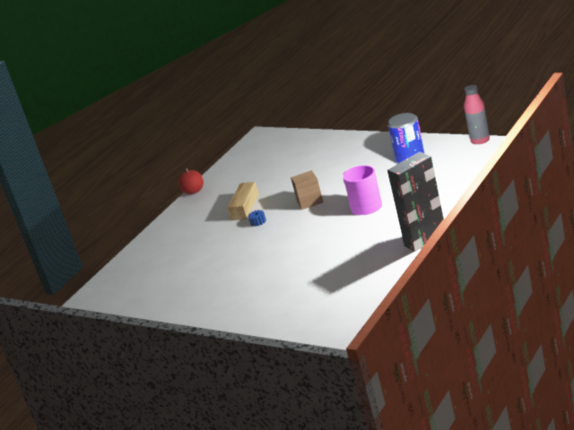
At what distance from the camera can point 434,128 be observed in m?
4.943

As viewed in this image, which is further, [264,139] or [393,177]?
[264,139]

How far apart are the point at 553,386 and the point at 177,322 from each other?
950mm

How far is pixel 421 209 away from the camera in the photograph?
8.339ft

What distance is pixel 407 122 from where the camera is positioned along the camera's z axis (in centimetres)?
286.9

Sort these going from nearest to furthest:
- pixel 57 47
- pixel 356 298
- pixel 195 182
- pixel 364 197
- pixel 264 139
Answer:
1. pixel 356 298
2. pixel 364 197
3. pixel 195 182
4. pixel 264 139
5. pixel 57 47

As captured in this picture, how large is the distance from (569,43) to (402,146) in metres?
2.725

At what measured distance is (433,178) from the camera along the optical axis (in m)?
2.534

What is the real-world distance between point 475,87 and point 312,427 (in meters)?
1.047

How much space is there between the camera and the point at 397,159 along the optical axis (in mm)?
2919

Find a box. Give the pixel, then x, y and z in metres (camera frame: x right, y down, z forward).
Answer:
(416,199), at (0.274, -0.033, 2.525)

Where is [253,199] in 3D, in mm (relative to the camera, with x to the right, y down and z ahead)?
(-83, -39, 2927)

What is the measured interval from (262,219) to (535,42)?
2985 mm

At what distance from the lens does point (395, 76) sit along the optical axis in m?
5.496

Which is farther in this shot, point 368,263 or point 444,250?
point 368,263

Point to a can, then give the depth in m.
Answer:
[405,136], 2.871 m

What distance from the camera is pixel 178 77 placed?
6.141 metres

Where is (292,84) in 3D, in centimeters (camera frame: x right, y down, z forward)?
(2.8, -62.4, 570.0)

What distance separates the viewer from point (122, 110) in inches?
233.50
